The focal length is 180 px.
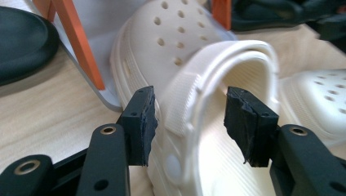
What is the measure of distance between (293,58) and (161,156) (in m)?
0.354

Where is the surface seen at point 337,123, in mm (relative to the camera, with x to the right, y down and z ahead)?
(173, 27, 186)

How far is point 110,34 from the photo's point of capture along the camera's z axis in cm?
22.1

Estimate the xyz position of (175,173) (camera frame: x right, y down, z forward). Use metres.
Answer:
(0.001, 0.046, 0.109)

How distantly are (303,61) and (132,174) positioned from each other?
0.383 m

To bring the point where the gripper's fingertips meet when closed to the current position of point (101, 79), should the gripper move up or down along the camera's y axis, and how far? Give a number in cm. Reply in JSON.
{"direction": "up", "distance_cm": 2.0}

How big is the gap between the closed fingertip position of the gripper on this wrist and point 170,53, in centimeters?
6.1

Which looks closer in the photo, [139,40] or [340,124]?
[139,40]

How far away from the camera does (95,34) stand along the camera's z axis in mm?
214

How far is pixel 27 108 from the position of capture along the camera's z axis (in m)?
0.158

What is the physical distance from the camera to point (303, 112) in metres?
0.197

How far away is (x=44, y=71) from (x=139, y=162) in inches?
6.56

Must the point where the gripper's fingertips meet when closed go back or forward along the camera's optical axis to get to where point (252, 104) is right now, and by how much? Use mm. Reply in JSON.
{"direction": "back", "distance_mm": 30}

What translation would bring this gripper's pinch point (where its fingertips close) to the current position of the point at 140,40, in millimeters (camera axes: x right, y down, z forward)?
(-38, -52, 42)

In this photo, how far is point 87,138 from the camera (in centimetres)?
16.0

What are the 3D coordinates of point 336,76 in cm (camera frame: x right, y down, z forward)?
(21.1, -2.8, 22.7)

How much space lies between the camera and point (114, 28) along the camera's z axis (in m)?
0.230

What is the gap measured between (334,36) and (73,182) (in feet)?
0.879

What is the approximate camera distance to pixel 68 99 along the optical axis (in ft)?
0.565

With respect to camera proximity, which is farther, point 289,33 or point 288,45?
point 289,33

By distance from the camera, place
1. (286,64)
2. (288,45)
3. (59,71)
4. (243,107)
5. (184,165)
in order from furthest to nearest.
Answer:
(288,45)
(286,64)
(59,71)
(184,165)
(243,107)

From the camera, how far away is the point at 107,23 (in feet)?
0.756

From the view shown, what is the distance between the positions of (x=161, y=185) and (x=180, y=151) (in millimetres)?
41

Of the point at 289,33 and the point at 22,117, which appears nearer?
the point at 22,117

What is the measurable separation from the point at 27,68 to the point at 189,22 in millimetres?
160

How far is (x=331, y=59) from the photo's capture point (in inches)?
15.62

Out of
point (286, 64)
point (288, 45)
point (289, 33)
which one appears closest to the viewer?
point (286, 64)
